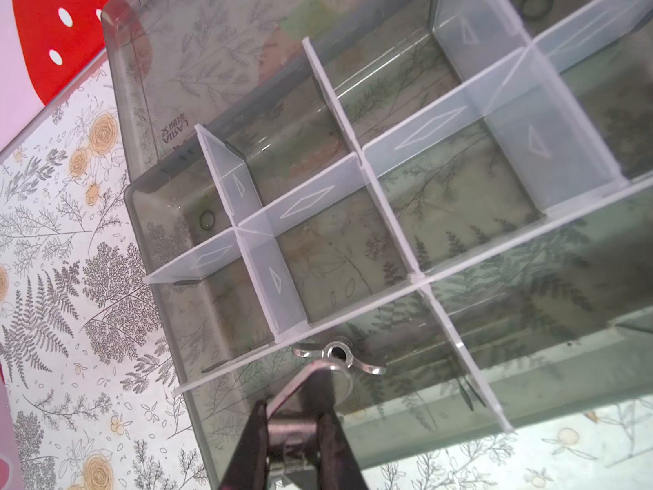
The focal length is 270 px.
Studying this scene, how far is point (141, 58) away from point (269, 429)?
0.314 metres

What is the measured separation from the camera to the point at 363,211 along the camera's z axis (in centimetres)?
18.7

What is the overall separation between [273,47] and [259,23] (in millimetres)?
24

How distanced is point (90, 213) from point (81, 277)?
0.195ft

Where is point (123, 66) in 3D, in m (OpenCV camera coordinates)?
(-0.184, -0.150, 0.234)

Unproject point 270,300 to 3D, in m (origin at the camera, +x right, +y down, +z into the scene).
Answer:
(-0.031, 0.028, 0.144)

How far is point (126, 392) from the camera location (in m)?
0.222

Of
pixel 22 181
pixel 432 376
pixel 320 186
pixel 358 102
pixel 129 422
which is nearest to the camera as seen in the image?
pixel 320 186

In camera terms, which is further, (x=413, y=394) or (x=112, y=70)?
(x=112, y=70)

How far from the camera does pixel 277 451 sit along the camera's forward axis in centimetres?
6.8

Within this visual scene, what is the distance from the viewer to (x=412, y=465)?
169 millimetres

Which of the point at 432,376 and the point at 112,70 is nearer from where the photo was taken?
the point at 432,376

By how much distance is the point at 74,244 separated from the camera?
0.250 m

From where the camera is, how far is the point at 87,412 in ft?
0.758

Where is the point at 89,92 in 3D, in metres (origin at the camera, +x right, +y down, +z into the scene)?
(-0.245, -0.148, 0.262)

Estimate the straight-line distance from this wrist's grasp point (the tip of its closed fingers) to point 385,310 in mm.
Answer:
100

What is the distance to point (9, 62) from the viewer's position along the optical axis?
25.1 cm

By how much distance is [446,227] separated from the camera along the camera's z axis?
176mm

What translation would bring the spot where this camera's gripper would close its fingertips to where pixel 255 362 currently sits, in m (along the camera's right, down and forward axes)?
(-0.041, 0.027, 0.106)

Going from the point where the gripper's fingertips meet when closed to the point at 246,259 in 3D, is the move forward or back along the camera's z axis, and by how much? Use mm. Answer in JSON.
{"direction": "forward", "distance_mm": 49}

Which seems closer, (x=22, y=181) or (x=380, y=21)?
(x=380, y=21)

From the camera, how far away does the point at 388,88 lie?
0.190 meters

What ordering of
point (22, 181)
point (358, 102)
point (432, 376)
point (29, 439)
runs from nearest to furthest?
point (432, 376)
point (358, 102)
point (29, 439)
point (22, 181)

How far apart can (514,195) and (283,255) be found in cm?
14.2

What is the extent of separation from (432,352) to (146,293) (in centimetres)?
23.0

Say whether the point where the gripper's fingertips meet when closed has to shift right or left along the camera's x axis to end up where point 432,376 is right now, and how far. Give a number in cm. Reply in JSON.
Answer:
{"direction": "right", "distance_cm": 7.4}

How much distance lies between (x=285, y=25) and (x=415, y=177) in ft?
0.487
